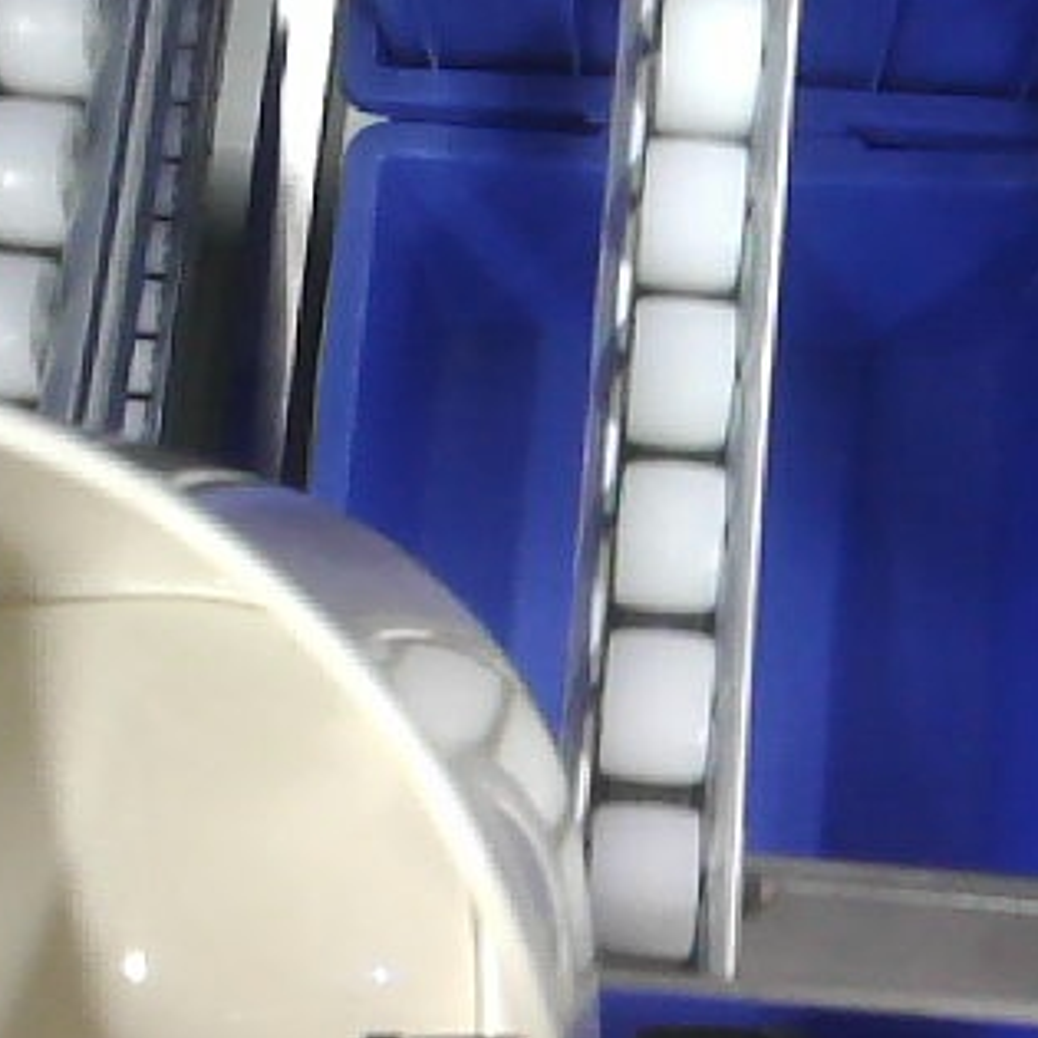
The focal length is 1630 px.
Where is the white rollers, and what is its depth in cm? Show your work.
Position in the image: (670, 400)
Opposite edges: (596, 457), (731, 468)
Span in pixels = √((731 − 596)² + (468 − 457)²) = 135 px
Actual span ≈ 2.8 cm
Depth = focal length × actual span / span in pixels = 1630 × 2.8 / 135 = 33.8 cm
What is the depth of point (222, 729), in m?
0.172
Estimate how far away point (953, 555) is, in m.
0.854
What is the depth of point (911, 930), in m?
0.341
